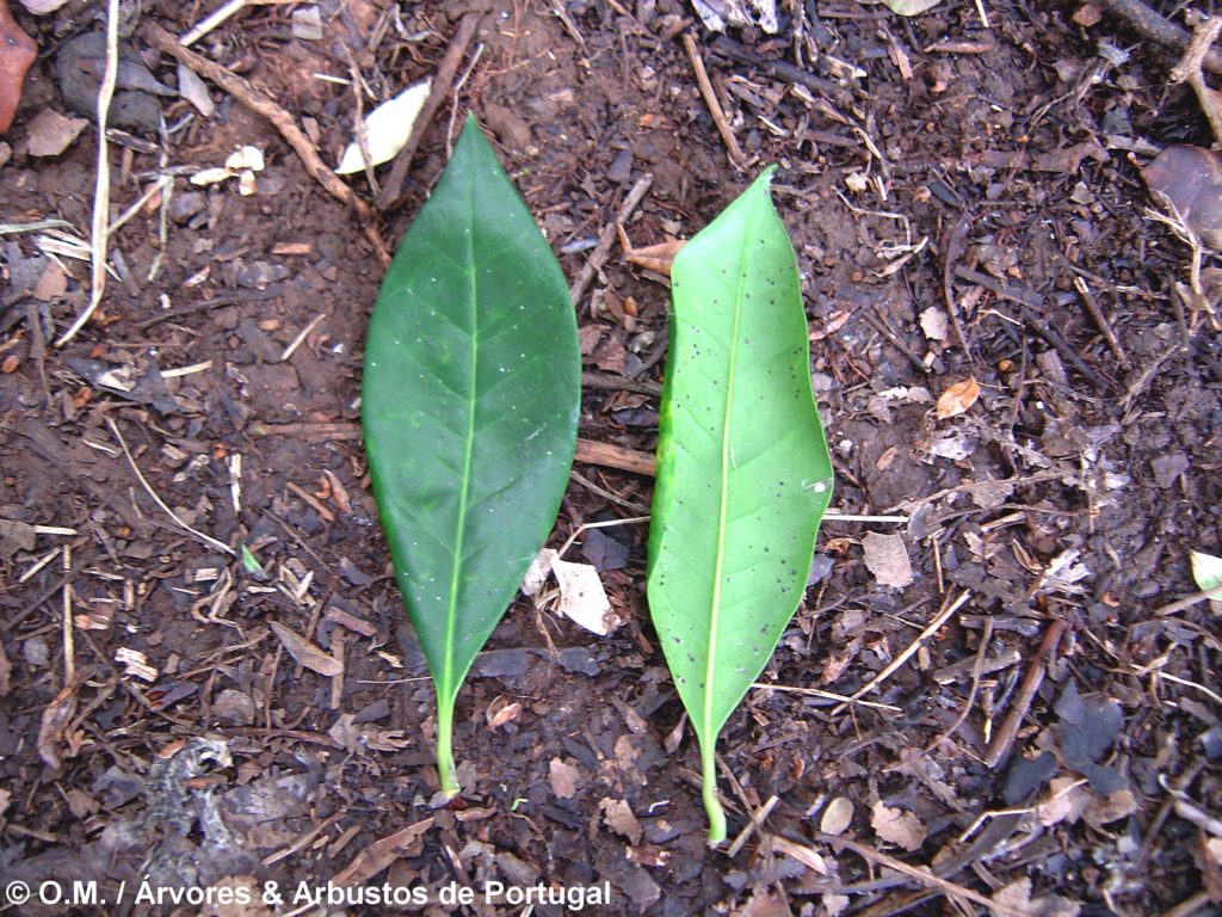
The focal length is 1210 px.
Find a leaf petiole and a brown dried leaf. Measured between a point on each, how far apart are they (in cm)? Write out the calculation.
Leaf petiole: at (711, 793), depth ~ 24.7 cm
Brown dried leaf: at (380, 855), depth ~ 24.5 cm
Difference across the image ~ 6.8 cm
Depth difference = 24.7 - 24.5 = 0.2 cm
Total distance = sqrt(difference across the image**2 + depth difference**2) = sqrt(6.8**2 + 0.2**2) = 6.8 cm
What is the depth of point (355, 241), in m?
0.265
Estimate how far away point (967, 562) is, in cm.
26.4
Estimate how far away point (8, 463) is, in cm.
25.1
